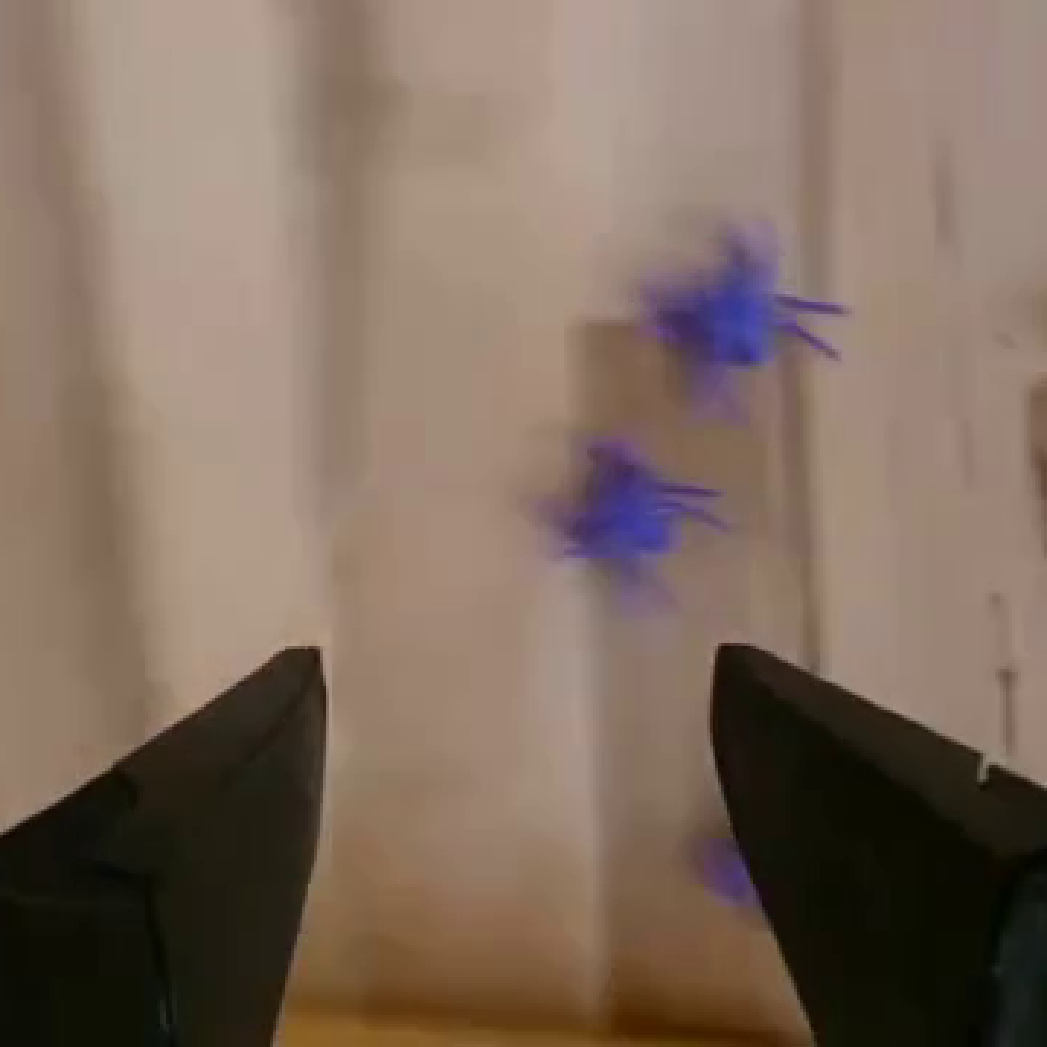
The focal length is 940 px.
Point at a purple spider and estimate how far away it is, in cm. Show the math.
Location: (629, 510)
Edge pixels: (611, 575), (662, 477)
Apparent size = √((662 − 611)² + (575 − 477)²) = 110 px
Real size ≈ 2.0 cm
Depth = focal length × real size ÷ apparent size = 940 × 2.0 ÷ 110 = 17.1 cm
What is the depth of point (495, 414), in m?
0.17
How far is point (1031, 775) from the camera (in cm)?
17.1
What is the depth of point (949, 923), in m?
0.06
